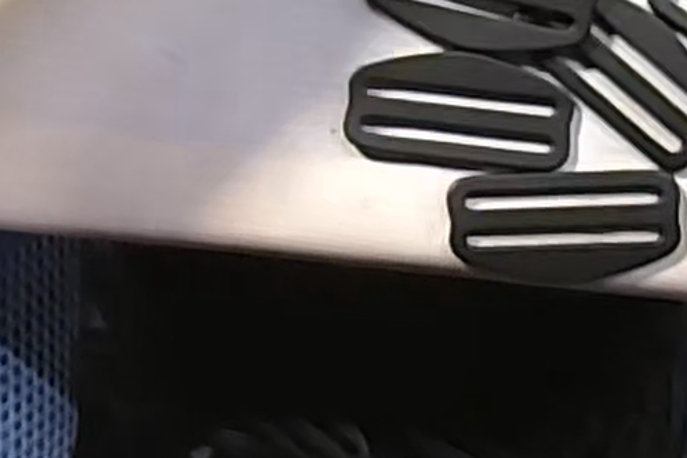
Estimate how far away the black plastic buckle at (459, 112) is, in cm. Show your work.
Edges: (347, 99), (574, 125)
True span ≈ 6.1 cm
Span in the image = √((574 − 347)² + (125 − 99)²) = 228 px
Focal length ≈ 990 px
Distance = focal length × true span / span in the image = 990 × 6.1 / 228 = 26.5 cm
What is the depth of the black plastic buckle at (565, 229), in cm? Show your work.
Edges: (449, 232), (684, 227)
True span ≈ 6.3 cm
Span in the image = √((684 − 449)² + (232 − 227)²) = 235 px
Distance = focal length × true span / span in the image = 990 × 6.3 / 235 = 26.5 cm
